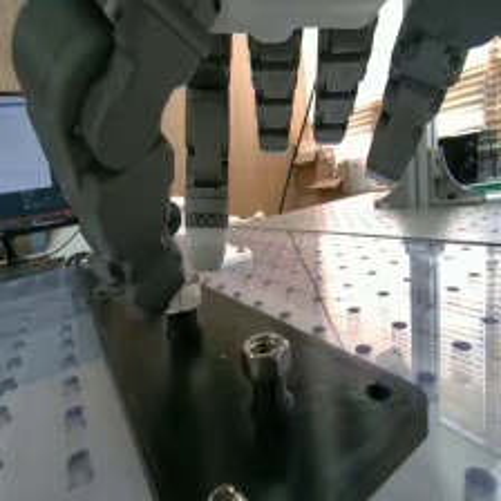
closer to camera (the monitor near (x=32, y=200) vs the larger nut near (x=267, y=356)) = the larger nut
